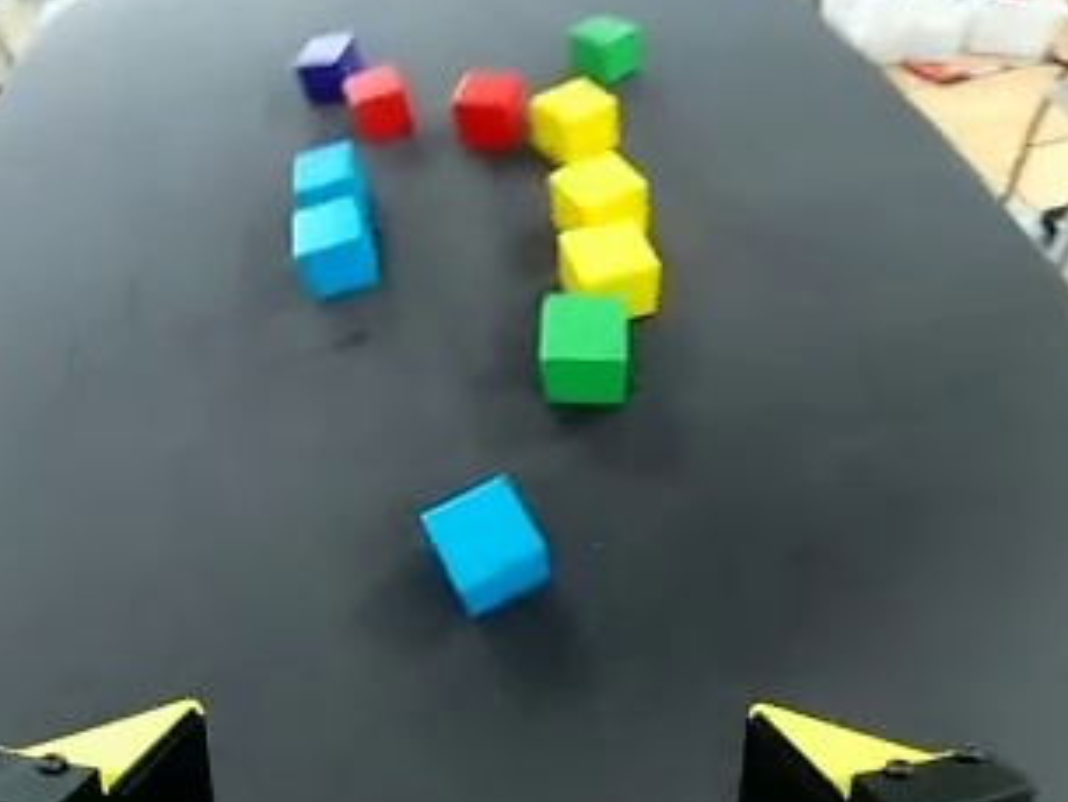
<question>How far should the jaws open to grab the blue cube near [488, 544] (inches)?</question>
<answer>approx. 1.2 inches</answer>
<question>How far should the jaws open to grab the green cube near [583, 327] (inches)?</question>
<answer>approx. 1.2 inches</answer>
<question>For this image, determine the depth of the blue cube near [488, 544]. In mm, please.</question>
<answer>approx. 229 millimetres</answer>
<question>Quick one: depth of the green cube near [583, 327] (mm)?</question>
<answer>approx. 265 millimetres</answer>
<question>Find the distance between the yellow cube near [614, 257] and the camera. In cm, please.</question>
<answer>approx. 27.9 centimetres</answer>
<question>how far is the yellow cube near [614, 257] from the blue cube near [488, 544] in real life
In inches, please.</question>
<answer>approx. 5.0 inches</answer>
